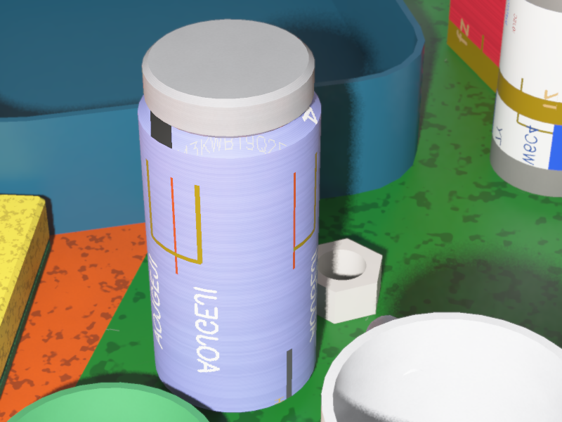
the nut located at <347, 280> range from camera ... 563 millimeters
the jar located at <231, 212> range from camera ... 462 millimeters
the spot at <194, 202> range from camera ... 462 millimeters
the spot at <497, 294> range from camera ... 583 millimeters
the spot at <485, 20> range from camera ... 710 millimeters
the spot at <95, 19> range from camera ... 778 millimeters
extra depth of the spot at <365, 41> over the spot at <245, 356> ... 236 millimeters
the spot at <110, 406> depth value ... 511 millimeters
